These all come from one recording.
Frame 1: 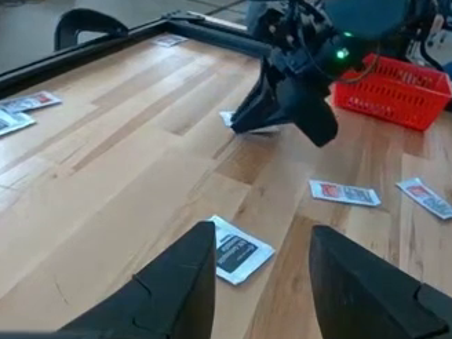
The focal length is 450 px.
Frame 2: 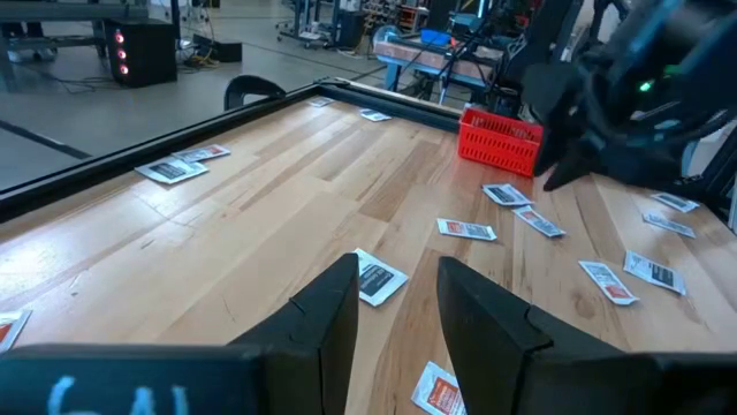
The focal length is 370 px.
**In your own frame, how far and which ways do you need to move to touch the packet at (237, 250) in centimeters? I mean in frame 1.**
Left by 0.6 cm, down by 11.0 cm, forward by 19.2 cm.

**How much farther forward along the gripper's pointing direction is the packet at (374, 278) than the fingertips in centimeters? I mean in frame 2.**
19.0 cm.

